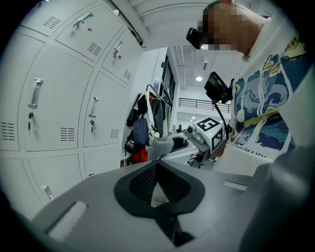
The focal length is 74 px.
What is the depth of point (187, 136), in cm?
21.2
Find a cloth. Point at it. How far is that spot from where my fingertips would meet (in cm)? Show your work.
Where the fingertips would meet: at (162, 159), depth ~ 11.0 cm
Cloth: at (160, 147), depth ~ 14.1 cm
Forward = object depth - fingertip depth = 14.1 - 11.0 = 3.1 cm
Right of the fingertips ~ -0.2 cm
Down from the fingertips ~ -1.2 cm
Total distance = sqrt(forward**2 + right**2 + down**2) = sqrt(3.1**2 + (-0.2)**2 + (-1.2)**2) = 3.3 cm
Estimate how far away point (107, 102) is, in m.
0.403
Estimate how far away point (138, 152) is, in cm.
117.5
